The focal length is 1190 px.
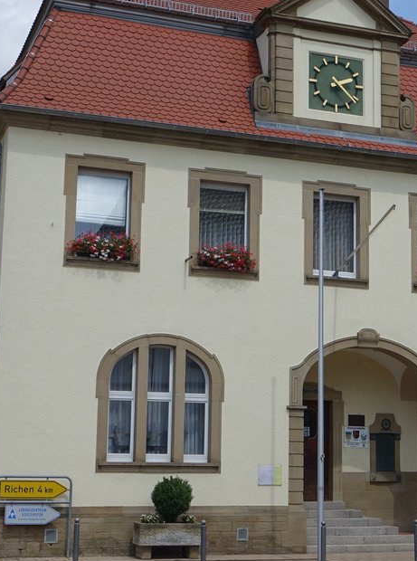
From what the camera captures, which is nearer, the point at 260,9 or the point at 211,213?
the point at 211,213

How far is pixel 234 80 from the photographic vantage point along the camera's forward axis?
23.6 metres

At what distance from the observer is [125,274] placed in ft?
70.3

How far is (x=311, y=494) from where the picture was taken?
24059 millimetres

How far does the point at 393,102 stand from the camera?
2422 cm

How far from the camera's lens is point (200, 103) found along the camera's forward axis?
74.6ft

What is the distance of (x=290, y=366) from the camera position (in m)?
22.3

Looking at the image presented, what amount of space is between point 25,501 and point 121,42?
884cm

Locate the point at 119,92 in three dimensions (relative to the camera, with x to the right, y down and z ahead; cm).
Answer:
(-164, -349, 2212)

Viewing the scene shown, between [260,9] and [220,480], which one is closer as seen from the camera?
[220,480]

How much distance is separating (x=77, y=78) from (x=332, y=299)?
6.34 metres

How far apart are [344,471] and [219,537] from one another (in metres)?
3.91

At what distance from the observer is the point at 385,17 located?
24.1 metres

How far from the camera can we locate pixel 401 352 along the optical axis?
23224 mm

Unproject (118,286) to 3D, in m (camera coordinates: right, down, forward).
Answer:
(-1.60, 0.10, 21.38)

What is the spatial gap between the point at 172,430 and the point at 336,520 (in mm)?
4032

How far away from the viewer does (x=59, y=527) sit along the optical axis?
20390 millimetres

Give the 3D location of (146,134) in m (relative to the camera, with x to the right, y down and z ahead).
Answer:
(-1.14, -2.68, 21.82)

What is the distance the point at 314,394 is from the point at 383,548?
3.65m

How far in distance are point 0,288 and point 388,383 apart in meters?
8.77
